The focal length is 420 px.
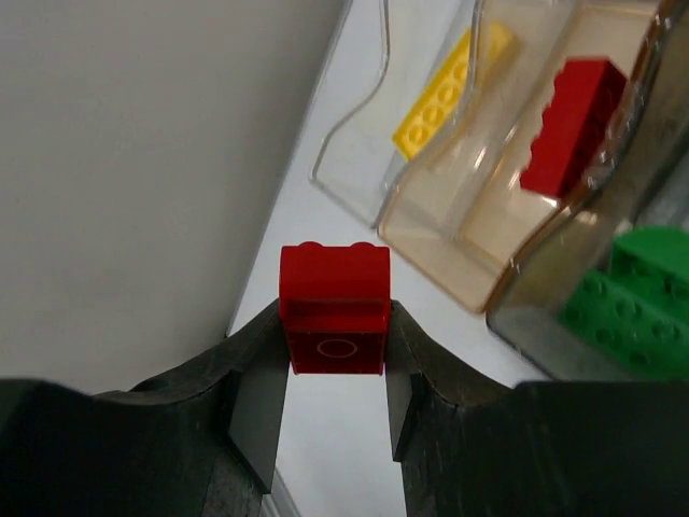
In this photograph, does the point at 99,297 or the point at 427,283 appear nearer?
the point at 427,283

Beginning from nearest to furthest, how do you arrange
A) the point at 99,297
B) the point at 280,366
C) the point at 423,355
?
1. the point at 423,355
2. the point at 280,366
3. the point at 99,297

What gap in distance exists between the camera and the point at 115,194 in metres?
0.40

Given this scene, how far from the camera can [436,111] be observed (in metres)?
0.27

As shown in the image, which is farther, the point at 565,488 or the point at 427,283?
the point at 427,283

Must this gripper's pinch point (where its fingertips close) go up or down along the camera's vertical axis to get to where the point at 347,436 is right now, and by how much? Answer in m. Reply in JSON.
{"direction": "down", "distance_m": 0.125}

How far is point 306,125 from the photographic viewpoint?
0.41m

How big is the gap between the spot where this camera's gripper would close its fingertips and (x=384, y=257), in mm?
31

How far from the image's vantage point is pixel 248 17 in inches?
15.07

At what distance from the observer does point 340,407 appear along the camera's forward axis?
34.3cm

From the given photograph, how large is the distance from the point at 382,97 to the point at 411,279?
147mm

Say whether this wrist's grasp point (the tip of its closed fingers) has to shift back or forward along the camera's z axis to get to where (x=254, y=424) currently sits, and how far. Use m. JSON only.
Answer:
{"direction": "back", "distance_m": 0.058}

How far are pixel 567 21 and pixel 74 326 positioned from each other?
516 mm

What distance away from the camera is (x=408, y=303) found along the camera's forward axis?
0.978 feet

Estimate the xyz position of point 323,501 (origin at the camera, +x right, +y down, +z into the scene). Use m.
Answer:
(-0.026, 0.206, 0.352)

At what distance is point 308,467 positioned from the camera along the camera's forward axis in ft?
1.21

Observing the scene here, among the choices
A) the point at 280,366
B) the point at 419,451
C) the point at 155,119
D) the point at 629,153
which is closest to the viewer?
the point at 419,451

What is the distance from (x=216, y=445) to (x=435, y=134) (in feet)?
0.80

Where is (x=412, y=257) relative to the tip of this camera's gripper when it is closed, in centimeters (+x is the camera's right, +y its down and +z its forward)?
(3.6, -1.8, 6.9)

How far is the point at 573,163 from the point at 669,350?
0.09 metres

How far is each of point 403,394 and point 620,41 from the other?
8.56 inches

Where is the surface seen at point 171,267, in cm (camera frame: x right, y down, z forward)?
(-20.6, 1.4, 47.5)

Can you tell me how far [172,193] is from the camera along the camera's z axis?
43.1cm

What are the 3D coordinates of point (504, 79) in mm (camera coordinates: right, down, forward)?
(90, -105, 250)

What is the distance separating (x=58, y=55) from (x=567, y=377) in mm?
410

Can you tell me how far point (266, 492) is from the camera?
4.13 inches

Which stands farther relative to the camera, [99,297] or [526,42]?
[99,297]
